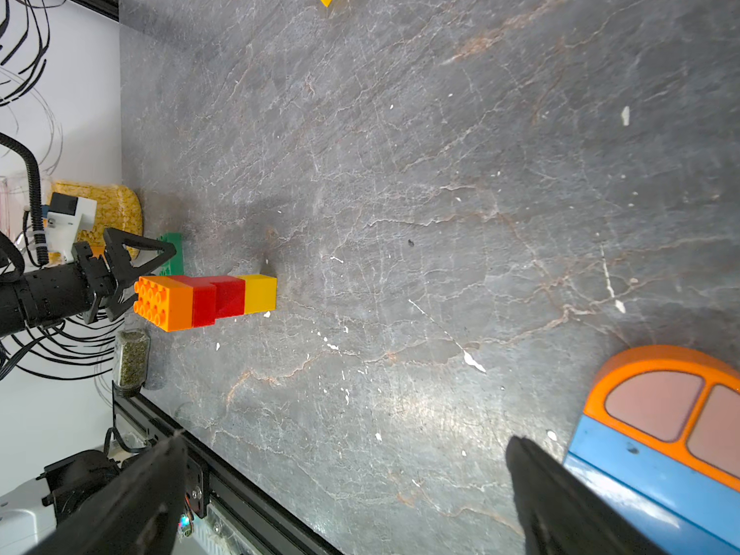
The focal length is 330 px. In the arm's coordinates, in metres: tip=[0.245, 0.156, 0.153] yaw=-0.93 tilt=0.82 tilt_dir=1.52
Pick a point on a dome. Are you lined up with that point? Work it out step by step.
Dome: at (697, 429)
Where the gripper would land if lowered vertically: (497, 360)
Offset right in the image ≈ 0.083 m
Offset up in the image ≈ -0.006 m
Image right, in the arm's axes = (cos(yaw), sin(yaw)) = (cos(-0.93), sin(-0.93)) = (0.598, -0.802)
Image up, in the arm's axes = (-sin(yaw), cos(yaw)) = (0.802, 0.598)
Move = offset right × image right + offset up × image up = 0.083 × (0.598, -0.802) + (-0.006) × (0.802, 0.598) = (0.045, -0.070) m
New position = tip + move = (0.245, 0.156) + (0.045, -0.070) = (0.290, 0.086) m
Distance to move = √(0.045² + (-0.070)²) = 0.083 m
Lined up (within 0.02 m)? 0.083 ≥ 0.02, so no
